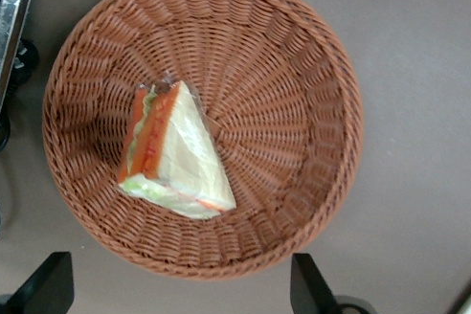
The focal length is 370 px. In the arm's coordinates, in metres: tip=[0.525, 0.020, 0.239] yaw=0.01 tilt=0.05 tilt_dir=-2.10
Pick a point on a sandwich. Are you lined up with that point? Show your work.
Sandwich: at (172, 168)
Going straight down, the gripper lands at: (201, 163)
Gap right in the image ≈ -0.020 m
Gap up in the image ≈ 0.007 m
Image right, in the arm's axes = (cos(yaw), sin(yaw)) = (cos(0.01), sin(0.01)) = (1.000, 0.010)
Image up, in the arm's axes = (-sin(yaw), cos(yaw)) = (-0.010, 1.000)
Move = gap right × image right + gap up × image up = -0.020 × (1.000, 0.010) + 0.007 × (-0.010, 1.000) = (-0.020, 0.007) m
New position = tip + move = (0.525, 0.020) + (-0.020, 0.007) = (0.505, 0.027) m
Distance to move = √((-0.020)² + 0.007²) = 0.021 m
Lined up (within 0.02 m)? 0.021 ≥ 0.02, so no
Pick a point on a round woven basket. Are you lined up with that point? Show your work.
Round woven basket: at (268, 68)
Going straight down, the gripper lands at: (201, 163)
Gap right in the image ≈ 0.063 m
Gap up in the image ≈ 0.079 m
Image right, in the arm's axes = (cos(yaw), sin(yaw)) = (cos(0.01), sin(0.01)) = (1.000, 0.010)
Image up, in the arm's axes = (-sin(yaw), cos(yaw)) = (-0.010, 1.000)
Move = gap right × image right + gap up × image up = 0.063 × (1.000, 0.010) + 0.079 × (-0.010, 1.000) = (0.062, 0.080) m
New position = tip + move = (0.525, 0.020) + (0.062, 0.080) = (0.587, 0.100) m
Distance to move = √(0.062² + 0.080²) = 0.101 m
Lined up (within 0.02 m)? 0.101 ≥ 0.02, so no
